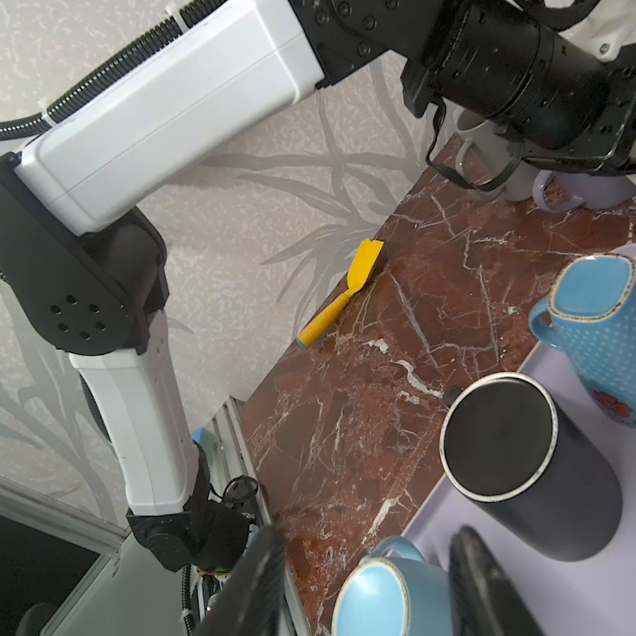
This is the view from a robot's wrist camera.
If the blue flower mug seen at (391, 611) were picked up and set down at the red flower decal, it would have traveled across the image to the right.
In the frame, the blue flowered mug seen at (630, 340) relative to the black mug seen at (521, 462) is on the right.
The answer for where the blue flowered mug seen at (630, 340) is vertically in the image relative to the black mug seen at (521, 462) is up.
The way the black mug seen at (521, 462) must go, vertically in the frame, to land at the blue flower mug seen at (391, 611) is down.
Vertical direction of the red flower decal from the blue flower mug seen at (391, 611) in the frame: up
